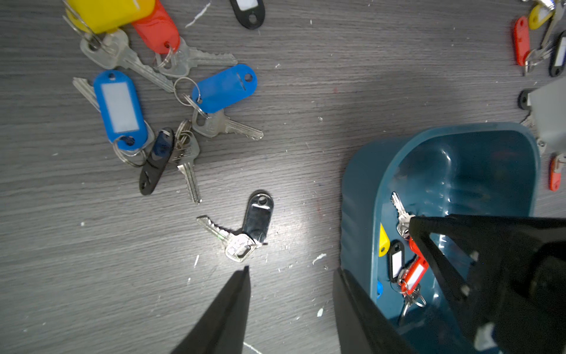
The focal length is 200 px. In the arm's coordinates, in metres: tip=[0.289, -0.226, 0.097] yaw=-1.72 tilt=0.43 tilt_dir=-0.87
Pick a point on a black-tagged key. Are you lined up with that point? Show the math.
Black-tagged key: pixel (162, 150)
Where the gripper would land: (260, 219)
Error right in the image: about -0.065 m
Error up in the image: about 0.058 m
Image right, in the arm's axes = (cos(yaw), sin(yaw)) = (cos(-1.72), sin(-1.72)) = (-0.149, -0.989)
Image up, in the arm's axes = (-sin(yaw), cos(yaw)) = (0.989, -0.149)
Move = error right * image right + error up * image up = -0.065 * (-0.149, -0.989) + 0.058 * (0.989, -0.149) = (0.067, 0.056) m
Target = tip + move = (0.289, -0.226) + (0.067, 0.056) = (0.356, -0.170) m
Distance to move = sqrt(0.067^2 + 0.056^2) = 0.087 m
Lined up (within 0.02 m)? 0.087 >= 0.02, so no
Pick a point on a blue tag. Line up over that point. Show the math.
Blue tag: pixel (227, 87)
Where the gripper would land: (260, 219)
Error right in the image: about -0.022 m
Error up in the image: about 0.100 m
Image right, in the arm's axes = (cos(yaw), sin(yaw)) = (cos(-1.72), sin(-1.72)) = (-0.149, -0.989)
Image up, in the arm's axes = (-sin(yaw), cos(yaw)) = (0.989, -0.149)
Move = error right * image right + error up * image up = -0.022 * (-0.149, -0.989) + 0.100 * (0.989, -0.149) = (0.102, 0.007) m
Target = tip + move = (0.289, -0.226) + (0.102, 0.007) = (0.391, -0.219) m
Distance to move = sqrt(0.102^2 + 0.007^2) = 0.102 m
Lined up before the move (within 0.02 m)? 0.102 >= 0.02, so no
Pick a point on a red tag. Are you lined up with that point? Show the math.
Red tag: pixel (156, 28)
Where the gripper would land: (260, 219)
Error right in the image: about -0.064 m
Error up in the image: about 0.131 m
Image right, in the arm's axes = (cos(yaw), sin(yaw)) = (cos(-1.72), sin(-1.72)) = (-0.149, -0.989)
Image up, in the arm's axes = (-sin(yaw), cos(yaw)) = (0.989, -0.149)
Move = error right * image right + error up * image up = -0.064 * (-0.149, -0.989) + 0.131 * (0.989, -0.149) = (0.139, 0.044) m
Target = tip + move = (0.289, -0.226) + (0.139, 0.044) = (0.428, -0.182) m
Distance to move = sqrt(0.139^2 + 0.044^2) = 0.146 m
Lined up (within 0.02 m)? 0.146 >= 0.02, so no
